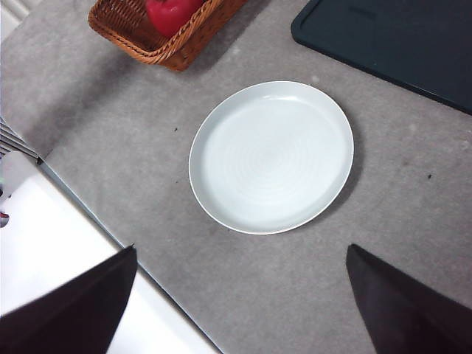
1. Distance the end effector must still advance to draw even with the plate at pixel [199, 133]? Use centimetres. Roughly is fine. Format: JSON
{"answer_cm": 29}
2. Would a move to the left bring the gripper in line with the tomato at pixel [171, 13]? Format: JSON
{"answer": true}
3. Should the end effector go left or right so it's aligned with the plate at pixel [199, 133]? Format: JSON
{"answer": "left"}
